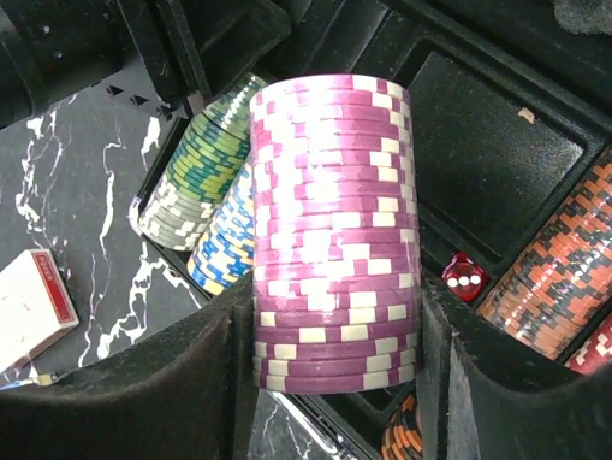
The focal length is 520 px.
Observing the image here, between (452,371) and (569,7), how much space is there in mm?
171

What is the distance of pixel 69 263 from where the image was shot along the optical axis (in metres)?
0.419

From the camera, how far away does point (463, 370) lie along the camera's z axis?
7.7 cm

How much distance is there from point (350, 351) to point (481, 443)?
0.043 meters

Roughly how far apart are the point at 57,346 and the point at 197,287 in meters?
0.187

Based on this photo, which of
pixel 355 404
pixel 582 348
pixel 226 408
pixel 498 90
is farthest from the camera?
pixel 355 404

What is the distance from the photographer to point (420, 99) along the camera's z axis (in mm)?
265

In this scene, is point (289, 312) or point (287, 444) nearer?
point (289, 312)

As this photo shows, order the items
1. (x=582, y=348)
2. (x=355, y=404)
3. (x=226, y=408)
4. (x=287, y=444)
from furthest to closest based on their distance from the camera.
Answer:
(x=287, y=444)
(x=355, y=404)
(x=582, y=348)
(x=226, y=408)

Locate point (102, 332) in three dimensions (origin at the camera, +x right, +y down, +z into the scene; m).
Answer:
(-0.148, 0.076, 0.406)

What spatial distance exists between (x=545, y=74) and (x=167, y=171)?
20.6 cm

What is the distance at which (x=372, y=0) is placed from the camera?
266 millimetres

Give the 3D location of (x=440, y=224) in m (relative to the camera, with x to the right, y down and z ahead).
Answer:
(0.068, -0.003, 0.256)

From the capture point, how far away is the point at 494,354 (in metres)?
0.082

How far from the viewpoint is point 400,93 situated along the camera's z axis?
0.394ft

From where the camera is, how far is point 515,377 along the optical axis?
0.228 ft

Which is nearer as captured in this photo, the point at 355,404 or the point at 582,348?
the point at 582,348

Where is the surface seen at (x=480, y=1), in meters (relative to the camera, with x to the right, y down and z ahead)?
(0.075, -0.098, 0.215)

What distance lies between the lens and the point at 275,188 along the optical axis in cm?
11.5

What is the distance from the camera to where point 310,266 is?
0.358ft

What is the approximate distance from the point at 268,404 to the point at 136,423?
0.283m

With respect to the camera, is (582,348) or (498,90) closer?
(582,348)

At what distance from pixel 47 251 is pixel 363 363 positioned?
382mm
